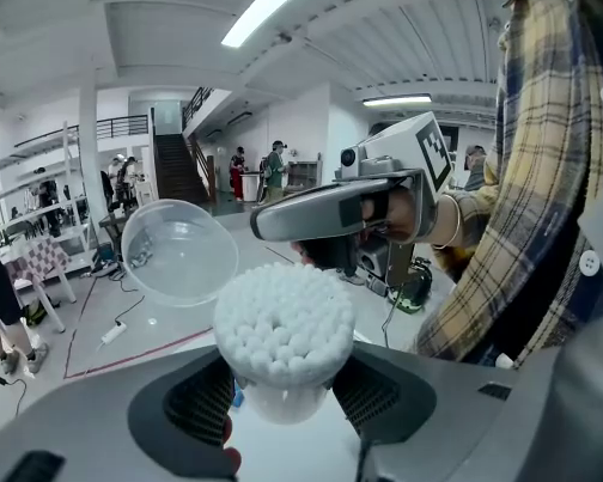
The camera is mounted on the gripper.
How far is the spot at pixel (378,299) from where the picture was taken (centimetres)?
163

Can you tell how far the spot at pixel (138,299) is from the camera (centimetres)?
127

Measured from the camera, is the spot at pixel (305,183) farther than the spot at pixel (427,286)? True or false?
true

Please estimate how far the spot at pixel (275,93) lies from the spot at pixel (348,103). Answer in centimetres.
146

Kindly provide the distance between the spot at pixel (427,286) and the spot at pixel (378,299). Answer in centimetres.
46

